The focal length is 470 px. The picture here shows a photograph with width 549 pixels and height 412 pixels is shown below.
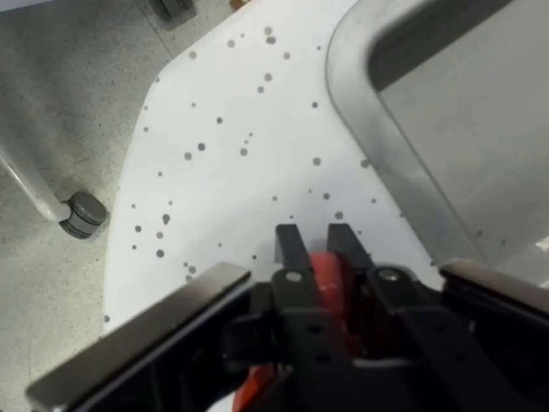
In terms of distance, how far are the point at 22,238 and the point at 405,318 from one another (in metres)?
0.820

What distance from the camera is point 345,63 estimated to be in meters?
0.175

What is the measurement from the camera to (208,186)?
0.188m

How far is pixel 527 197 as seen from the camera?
0.822 ft

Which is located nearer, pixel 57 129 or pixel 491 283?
pixel 491 283

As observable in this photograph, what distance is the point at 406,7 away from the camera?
0.567ft

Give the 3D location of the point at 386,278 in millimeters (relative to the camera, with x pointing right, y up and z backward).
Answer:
(30, -19, -129)

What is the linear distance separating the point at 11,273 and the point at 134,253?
0.728 m

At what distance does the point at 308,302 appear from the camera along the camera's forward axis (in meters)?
0.114

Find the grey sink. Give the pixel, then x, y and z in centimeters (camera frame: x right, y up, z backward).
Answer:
(366,95), at (3.4, 4.1, -17.6)

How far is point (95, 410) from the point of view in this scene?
7.9 cm

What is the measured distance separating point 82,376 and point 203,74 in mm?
126

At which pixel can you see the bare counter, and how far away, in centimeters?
(214, 164), 18.7 centimeters

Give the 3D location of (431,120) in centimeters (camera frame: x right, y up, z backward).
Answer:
(7.9, 4.3, -24.5)

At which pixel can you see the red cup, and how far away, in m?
[329, 278], 0.150 m

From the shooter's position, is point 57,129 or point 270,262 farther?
point 57,129

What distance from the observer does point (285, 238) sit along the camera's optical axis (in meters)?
0.157

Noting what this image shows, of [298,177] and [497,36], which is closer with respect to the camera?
[298,177]

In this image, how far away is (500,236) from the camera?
254 millimetres

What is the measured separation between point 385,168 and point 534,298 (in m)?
0.075
